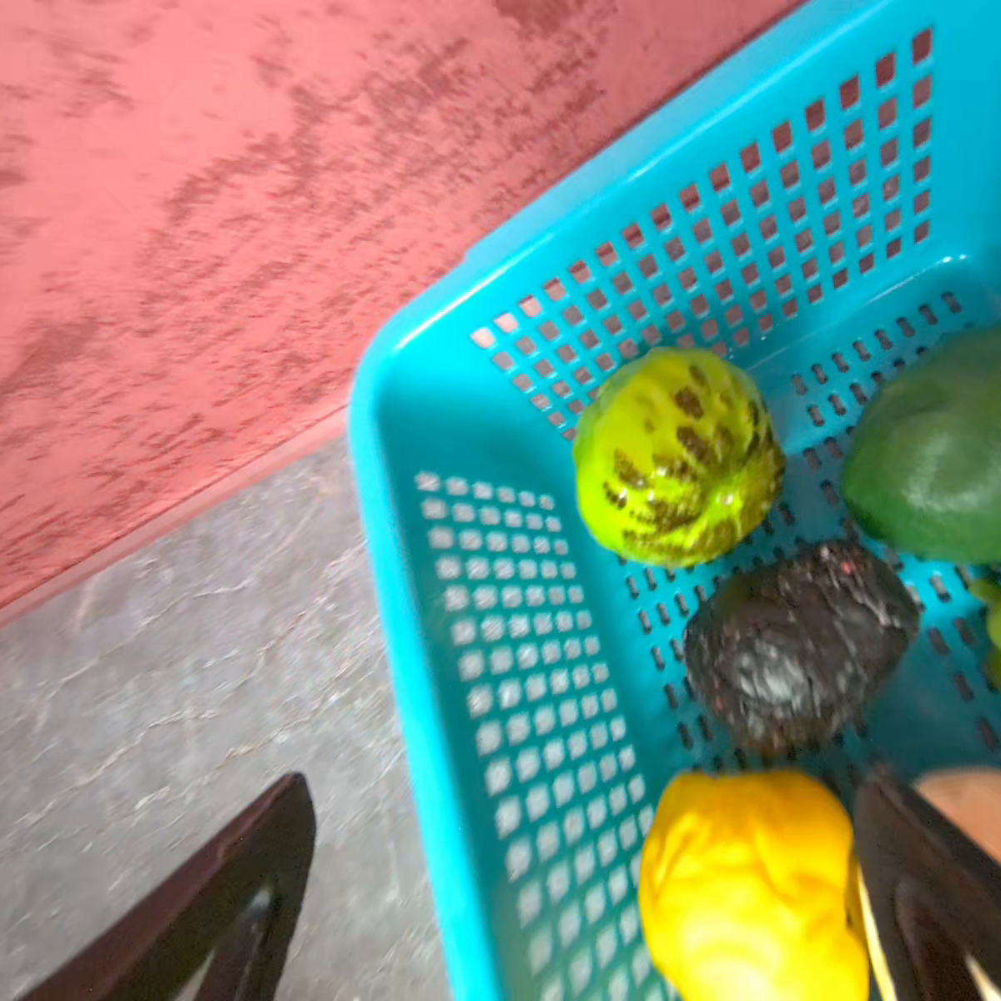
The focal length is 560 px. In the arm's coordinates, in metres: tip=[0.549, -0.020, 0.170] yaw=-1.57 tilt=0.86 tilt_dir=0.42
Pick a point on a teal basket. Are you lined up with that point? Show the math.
Teal basket: at (384, 539)
Spot straight below the gripper: (733, 728)
Gap right in the picture ≈ -0.087 m
Gap up in the picture ≈ 0.060 m
Picture right, in the arm's axes = (cos(yaw), sin(yaw)) = (cos(-1.57), sin(-1.57)) = (0.001, -1.000)
Picture up, in the arm's axes = (-sin(yaw), cos(yaw)) = (1.000, 0.001)
Move = gap right × picture right + gap up × picture up = -0.087 × (0.001, -1.000) + 0.060 × (1.000, 0.001) = (0.060, 0.087) m
New position = tip + move = (0.549, -0.020) + (0.060, 0.087) = (0.609, 0.067) m
Distance to move = √(0.060² + 0.087²) = 0.106 m
Lined up (within 0.02 m)? 0.106 ≥ 0.02, so no
